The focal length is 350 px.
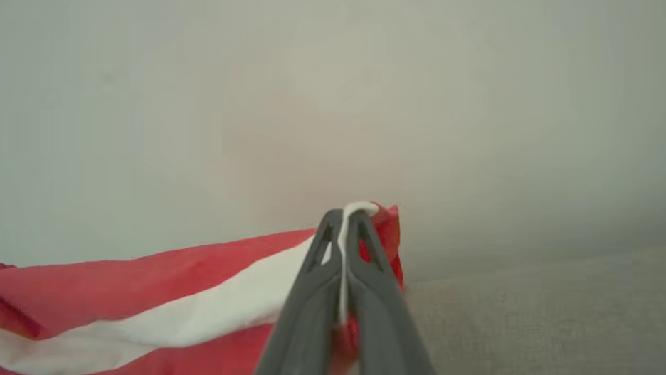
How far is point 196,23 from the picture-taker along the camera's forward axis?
1.214 ft

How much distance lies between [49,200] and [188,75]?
39.7 centimetres

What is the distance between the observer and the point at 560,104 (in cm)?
30.8

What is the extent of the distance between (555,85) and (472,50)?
0.08 meters

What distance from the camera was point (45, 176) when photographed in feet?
1.88

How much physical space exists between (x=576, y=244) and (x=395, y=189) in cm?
21.5

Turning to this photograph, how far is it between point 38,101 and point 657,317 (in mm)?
685

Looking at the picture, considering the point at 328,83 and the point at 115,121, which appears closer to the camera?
the point at 328,83

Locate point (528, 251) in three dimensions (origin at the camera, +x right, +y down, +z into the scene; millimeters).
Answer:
(231, 75, 392)

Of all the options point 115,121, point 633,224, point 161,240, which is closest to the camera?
point 633,224

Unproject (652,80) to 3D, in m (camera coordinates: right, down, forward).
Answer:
(0.271, -0.092, 0.276)

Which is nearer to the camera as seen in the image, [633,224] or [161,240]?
[633,224]

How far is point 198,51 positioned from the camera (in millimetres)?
384

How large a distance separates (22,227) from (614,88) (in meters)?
0.93

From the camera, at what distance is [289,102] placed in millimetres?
384

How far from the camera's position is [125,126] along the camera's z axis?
1.534ft

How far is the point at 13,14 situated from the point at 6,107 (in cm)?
15.1

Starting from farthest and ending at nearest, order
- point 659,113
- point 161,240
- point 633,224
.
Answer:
point 161,240
point 633,224
point 659,113

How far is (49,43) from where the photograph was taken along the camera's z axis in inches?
17.17

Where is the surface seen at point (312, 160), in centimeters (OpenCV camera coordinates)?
(-2.3, -3.2, 41.5)

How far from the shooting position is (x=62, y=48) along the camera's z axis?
1.420ft

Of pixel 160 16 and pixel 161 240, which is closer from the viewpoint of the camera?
pixel 160 16

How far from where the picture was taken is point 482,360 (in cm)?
20.1
